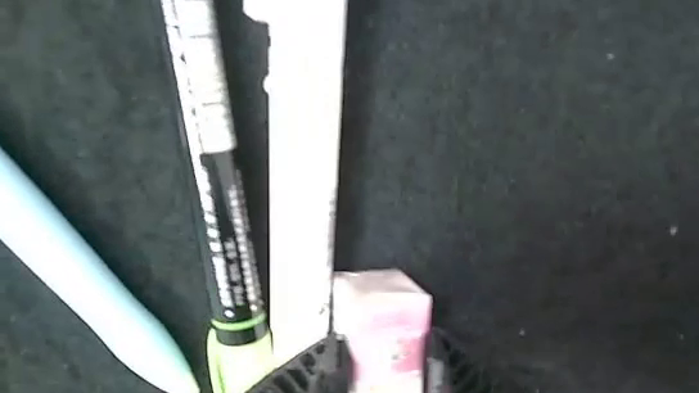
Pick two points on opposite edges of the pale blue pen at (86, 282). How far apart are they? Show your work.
True size: about 1.1 cm
Edge pixels: (65, 302), (105, 266)
Size in the image = sqrt((105 - 65)^2 + (302 - 266)^2) = 54 px
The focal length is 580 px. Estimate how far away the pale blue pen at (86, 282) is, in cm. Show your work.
Depth = focal length * true size / size in the image = 580 * 1.1 / 54 = 11.8 cm
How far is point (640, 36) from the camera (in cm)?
9.8
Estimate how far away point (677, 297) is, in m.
0.121
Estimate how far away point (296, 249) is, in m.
0.115
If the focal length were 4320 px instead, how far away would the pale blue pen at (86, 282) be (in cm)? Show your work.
Depth = focal length * true size / size in the image = 4320 * 1.1 / 54 = 88.0 cm
